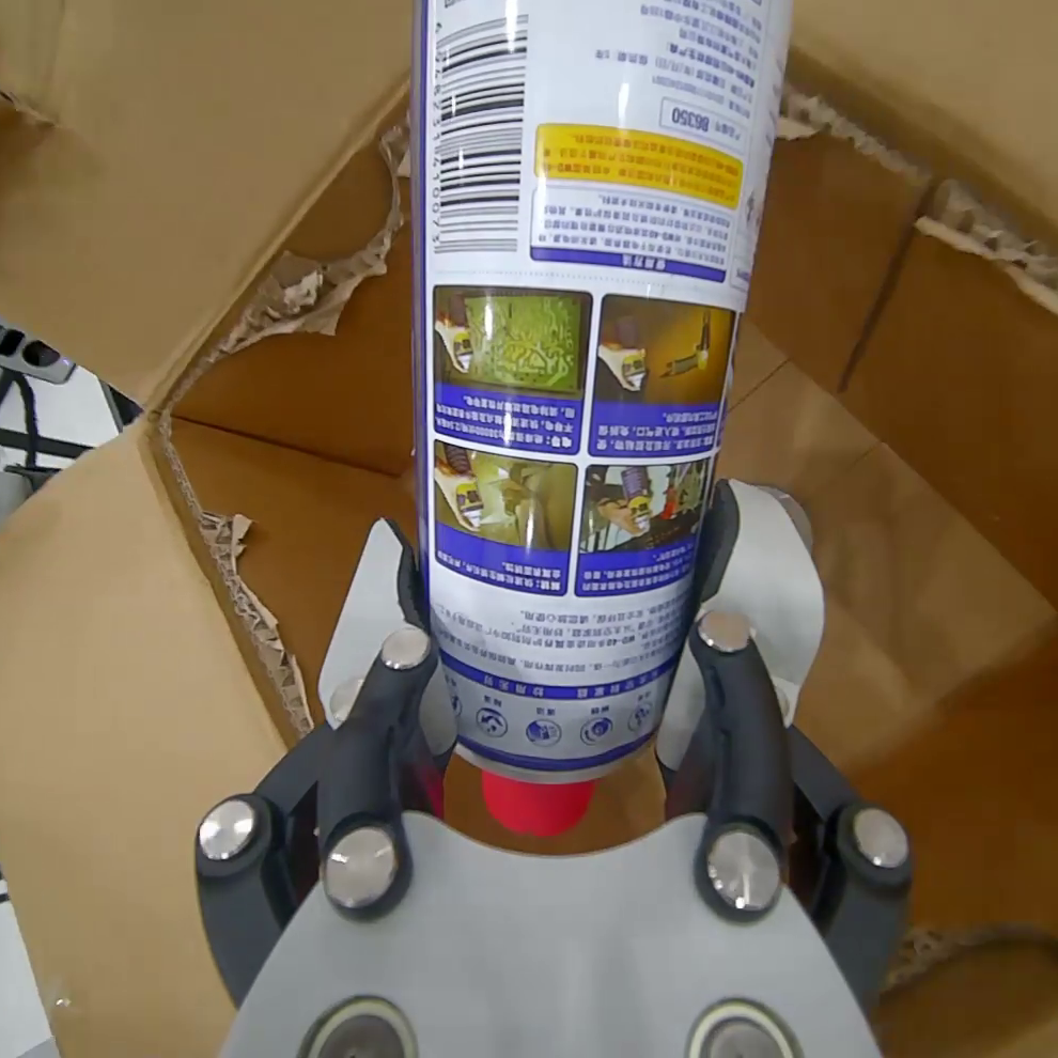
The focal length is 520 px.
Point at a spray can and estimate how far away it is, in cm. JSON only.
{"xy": [589, 250], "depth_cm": 7.1}
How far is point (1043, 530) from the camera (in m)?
0.19
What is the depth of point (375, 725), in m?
0.07
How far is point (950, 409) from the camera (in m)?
0.19
